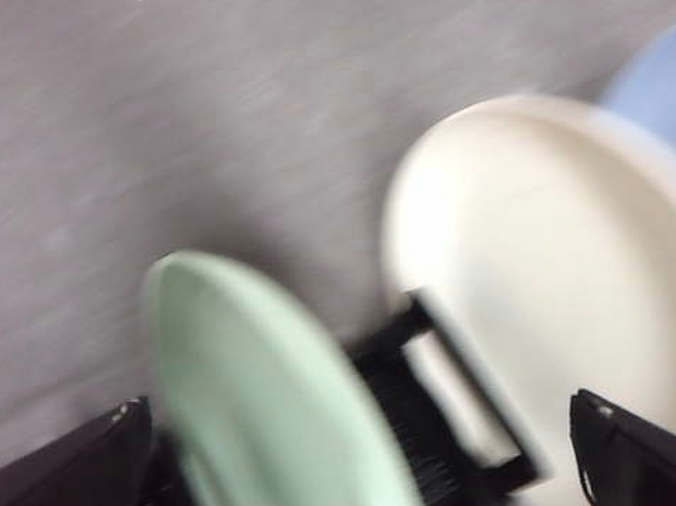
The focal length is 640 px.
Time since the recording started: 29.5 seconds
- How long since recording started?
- 29.5 seconds
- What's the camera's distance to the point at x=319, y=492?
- 0.213 m.
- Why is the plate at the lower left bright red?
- It isn't red; it's pale green.
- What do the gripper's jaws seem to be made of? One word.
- Plastic
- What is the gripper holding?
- The jaws are apart and nothing is clearly gripped, though a plate is close to the left one.
